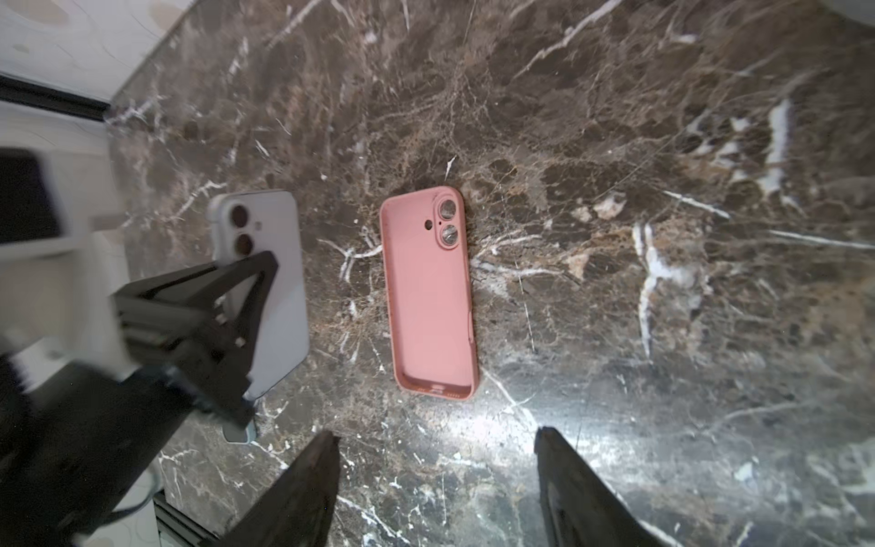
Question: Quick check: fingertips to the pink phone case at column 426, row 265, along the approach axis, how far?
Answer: 157mm

